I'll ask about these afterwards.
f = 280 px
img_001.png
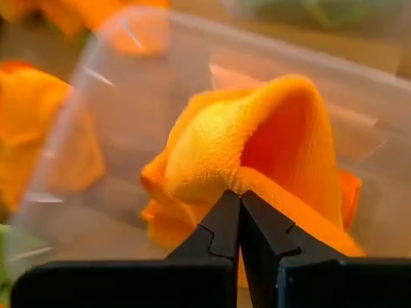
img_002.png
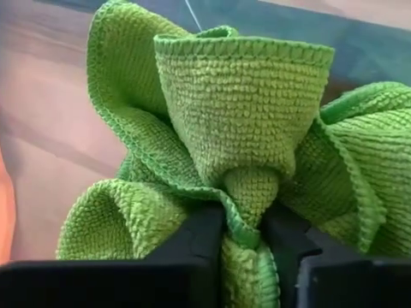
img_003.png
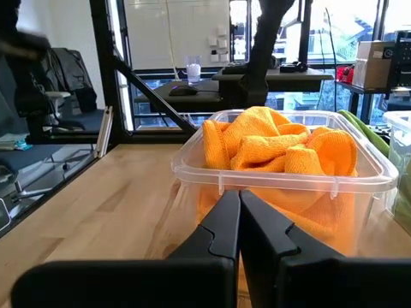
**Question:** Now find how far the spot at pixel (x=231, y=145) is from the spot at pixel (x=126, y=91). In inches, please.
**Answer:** 23.9 in

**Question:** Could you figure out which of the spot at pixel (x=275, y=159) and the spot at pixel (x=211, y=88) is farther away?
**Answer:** The spot at pixel (x=211, y=88)

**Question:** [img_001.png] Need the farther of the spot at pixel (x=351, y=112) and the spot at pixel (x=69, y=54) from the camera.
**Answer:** The spot at pixel (x=69, y=54)

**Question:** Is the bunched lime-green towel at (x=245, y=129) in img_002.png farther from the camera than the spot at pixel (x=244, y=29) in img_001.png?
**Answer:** No

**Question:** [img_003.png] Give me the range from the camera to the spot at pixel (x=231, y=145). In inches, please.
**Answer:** 11.0 in

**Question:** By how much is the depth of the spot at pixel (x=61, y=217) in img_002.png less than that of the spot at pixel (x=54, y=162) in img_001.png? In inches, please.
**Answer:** 5.2 in

